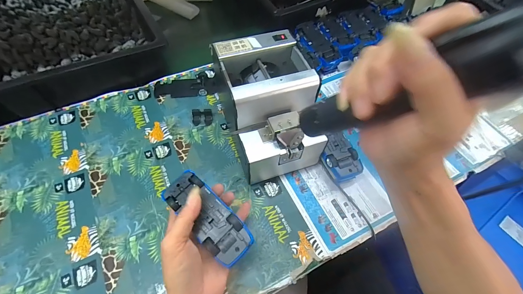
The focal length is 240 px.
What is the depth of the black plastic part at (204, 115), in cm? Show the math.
Edges: (192, 117), (213, 117)
Real size ≈ 3.9 cm
Apparent size = 213 - 192 = 21 px
Distance from the camera = focal length * real size / apparent size = 240 * 3.9 / 21 = 44.6 cm
